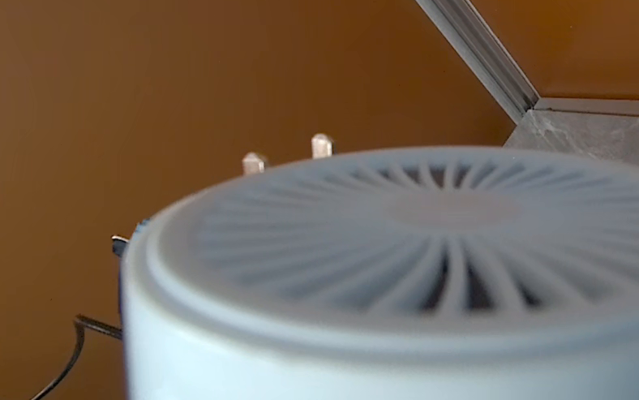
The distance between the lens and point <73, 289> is 26 inches.
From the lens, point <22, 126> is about 24 inches away.
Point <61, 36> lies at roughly 24 inches from the camera.
